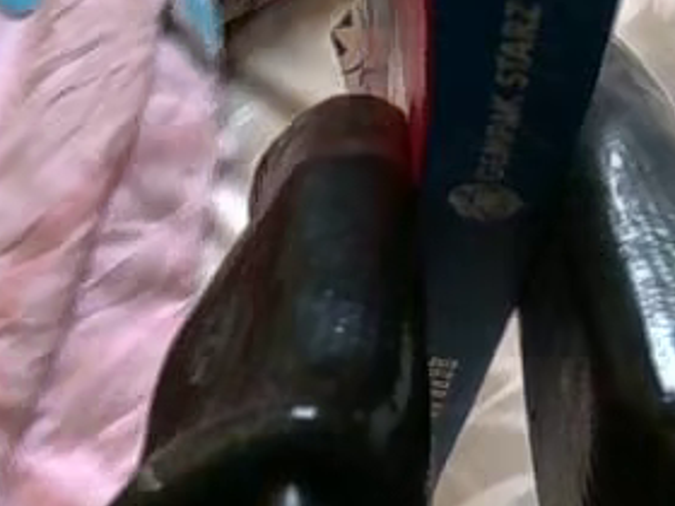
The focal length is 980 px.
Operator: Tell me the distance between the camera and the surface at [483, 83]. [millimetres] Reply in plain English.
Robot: In camera coordinates, the surface at [483, 83] has a depth of 60 mm.
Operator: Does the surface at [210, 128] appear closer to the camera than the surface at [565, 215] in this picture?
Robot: Nope
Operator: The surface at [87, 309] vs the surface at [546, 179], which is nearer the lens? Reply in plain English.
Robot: The surface at [87, 309] and the surface at [546, 179] differ in depth, and the closer of them is the surface at [546, 179].
